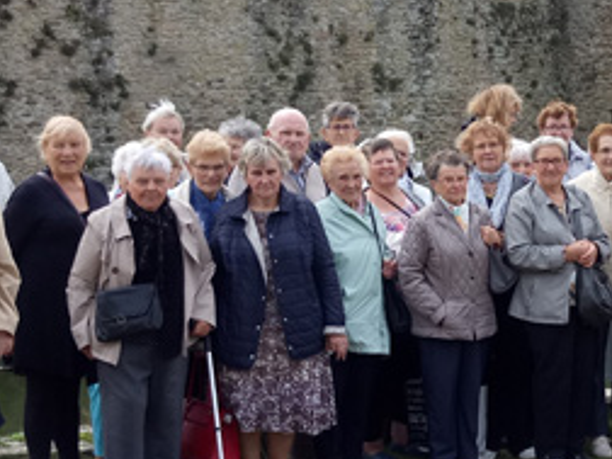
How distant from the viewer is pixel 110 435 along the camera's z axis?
7996 mm

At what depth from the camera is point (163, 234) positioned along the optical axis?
793 centimetres

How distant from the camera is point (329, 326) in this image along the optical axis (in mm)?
8350

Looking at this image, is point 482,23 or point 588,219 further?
point 482,23

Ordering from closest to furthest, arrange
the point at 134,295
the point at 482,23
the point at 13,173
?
the point at 134,295
the point at 13,173
the point at 482,23

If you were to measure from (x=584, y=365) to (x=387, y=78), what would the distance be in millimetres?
13661

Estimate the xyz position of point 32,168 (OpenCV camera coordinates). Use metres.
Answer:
(-3.06, -0.69, 18.59)

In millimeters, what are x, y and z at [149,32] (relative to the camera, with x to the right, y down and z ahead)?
(-1911, -2418, 19966)

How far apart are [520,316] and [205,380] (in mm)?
1737

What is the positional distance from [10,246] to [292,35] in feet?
44.3

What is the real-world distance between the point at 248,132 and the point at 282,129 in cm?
23

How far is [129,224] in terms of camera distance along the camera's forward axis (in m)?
7.88

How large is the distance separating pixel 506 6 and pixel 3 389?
35.1ft

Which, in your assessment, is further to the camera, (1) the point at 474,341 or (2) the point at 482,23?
(2) the point at 482,23

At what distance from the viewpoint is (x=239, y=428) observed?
27.6ft

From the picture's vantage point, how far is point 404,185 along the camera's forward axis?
933cm

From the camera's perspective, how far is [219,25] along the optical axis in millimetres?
20640

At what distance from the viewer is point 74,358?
8.17m

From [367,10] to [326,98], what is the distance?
1476mm

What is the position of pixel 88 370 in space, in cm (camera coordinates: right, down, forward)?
(-108, 70, 827)

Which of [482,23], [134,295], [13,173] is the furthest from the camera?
[482,23]

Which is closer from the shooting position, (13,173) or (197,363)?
(197,363)

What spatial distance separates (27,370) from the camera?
817 centimetres
